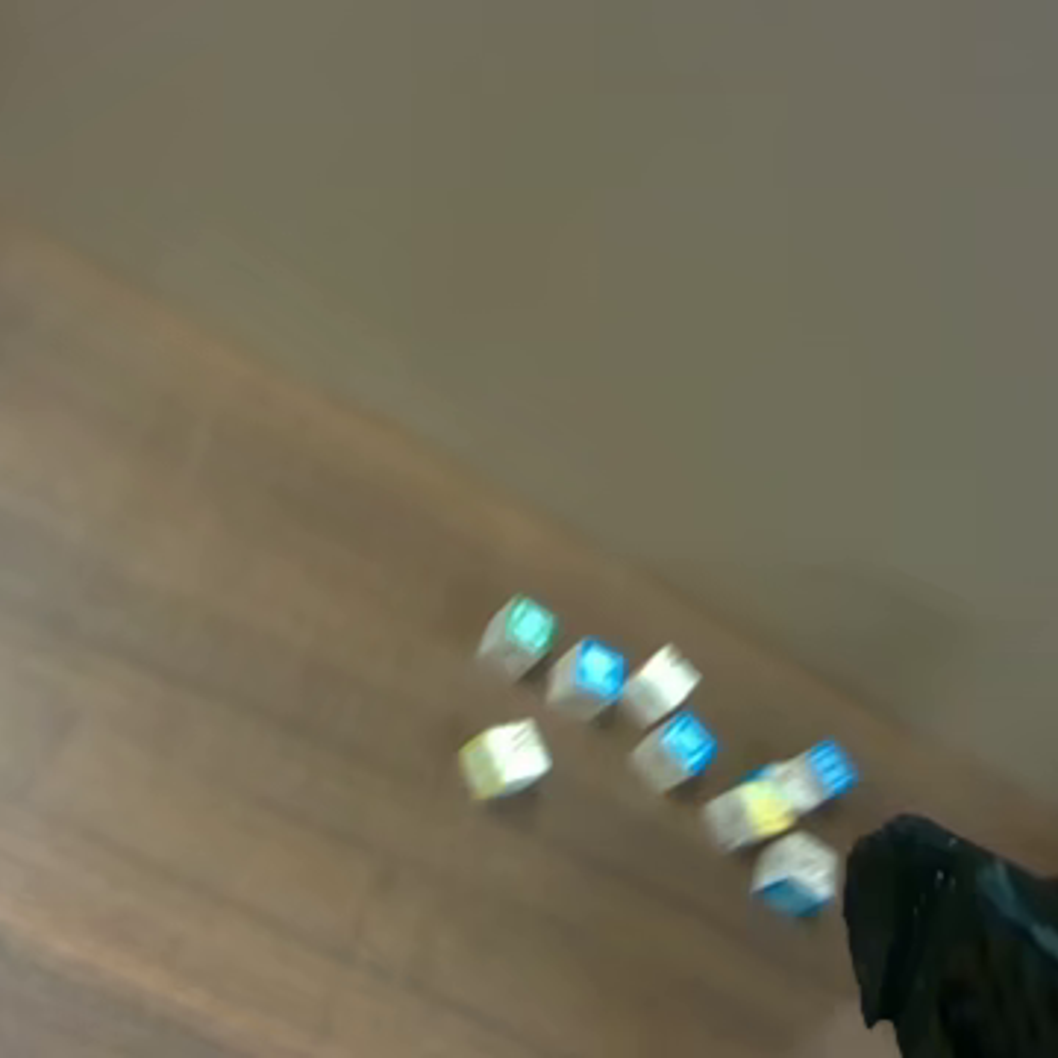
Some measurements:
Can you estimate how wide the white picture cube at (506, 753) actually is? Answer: 5 cm
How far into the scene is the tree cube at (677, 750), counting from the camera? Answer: 55 cm
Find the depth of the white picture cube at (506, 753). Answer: 49 cm
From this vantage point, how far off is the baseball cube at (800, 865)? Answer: 54 cm
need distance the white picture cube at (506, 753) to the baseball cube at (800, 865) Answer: 19 cm
